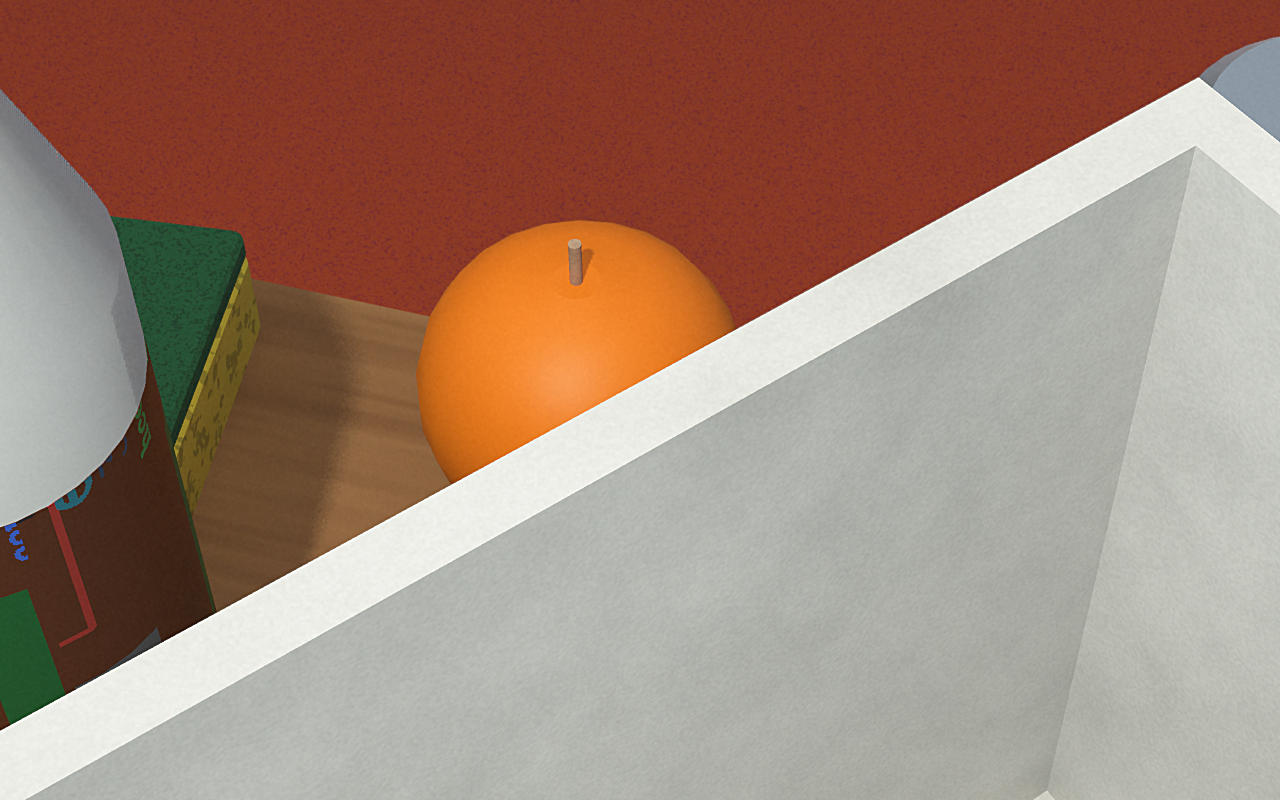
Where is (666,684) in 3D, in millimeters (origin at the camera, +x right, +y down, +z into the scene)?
(4, 39, 327)

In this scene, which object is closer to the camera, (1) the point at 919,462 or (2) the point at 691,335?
(1) the point at 919,462

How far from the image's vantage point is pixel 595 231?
0.464m

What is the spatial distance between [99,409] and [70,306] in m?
0.019

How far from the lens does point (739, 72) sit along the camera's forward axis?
5.333ft

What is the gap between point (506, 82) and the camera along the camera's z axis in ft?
5.323

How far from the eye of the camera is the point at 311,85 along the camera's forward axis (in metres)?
1.623

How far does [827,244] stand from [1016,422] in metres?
1.191

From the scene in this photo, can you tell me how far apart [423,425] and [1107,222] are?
0.615 feet

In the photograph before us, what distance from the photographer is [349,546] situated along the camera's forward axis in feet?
0.910

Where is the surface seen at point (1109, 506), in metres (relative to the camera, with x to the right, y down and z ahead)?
(0.074, 0.017, 0.378)

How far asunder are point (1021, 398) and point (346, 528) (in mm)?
194

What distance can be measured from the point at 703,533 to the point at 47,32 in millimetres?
1442

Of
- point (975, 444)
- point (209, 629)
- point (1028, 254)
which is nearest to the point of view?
point (209, 629)

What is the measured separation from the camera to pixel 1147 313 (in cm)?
34.1

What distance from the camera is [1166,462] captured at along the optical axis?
1.178ft

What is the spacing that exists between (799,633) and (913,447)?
3.4 centimetres

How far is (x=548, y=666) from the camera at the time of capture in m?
0.305

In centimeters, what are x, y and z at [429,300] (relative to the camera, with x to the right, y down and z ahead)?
(-13.1, -6.2, 149.7)

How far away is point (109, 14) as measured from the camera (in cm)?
167.1

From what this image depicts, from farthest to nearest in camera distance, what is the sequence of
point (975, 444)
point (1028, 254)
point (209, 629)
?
point (975, 444) > point (1028, 254) > point (209, 629)

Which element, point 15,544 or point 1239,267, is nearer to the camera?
point 1239,267
